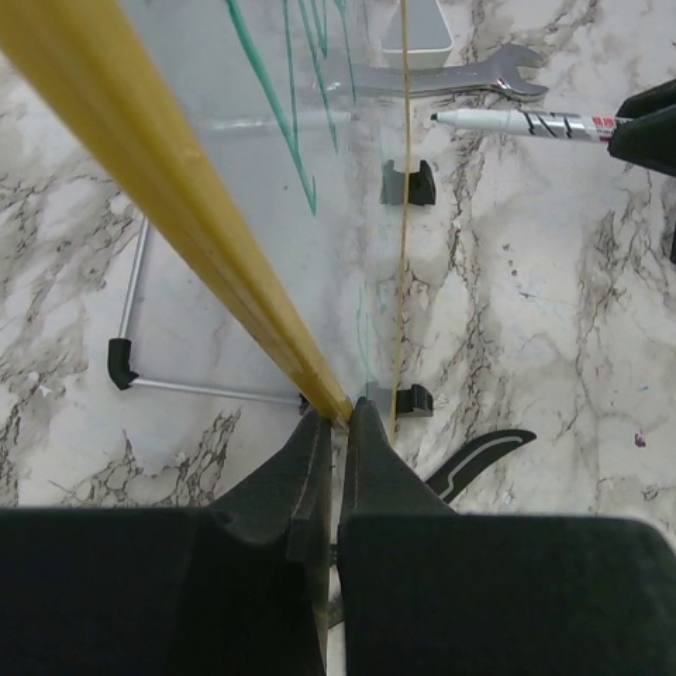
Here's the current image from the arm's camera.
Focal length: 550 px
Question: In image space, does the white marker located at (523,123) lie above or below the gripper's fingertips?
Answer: above

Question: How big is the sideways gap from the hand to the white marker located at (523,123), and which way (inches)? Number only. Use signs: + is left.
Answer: -2.7

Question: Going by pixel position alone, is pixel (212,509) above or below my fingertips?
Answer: below

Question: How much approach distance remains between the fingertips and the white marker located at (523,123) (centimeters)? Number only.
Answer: 12.9

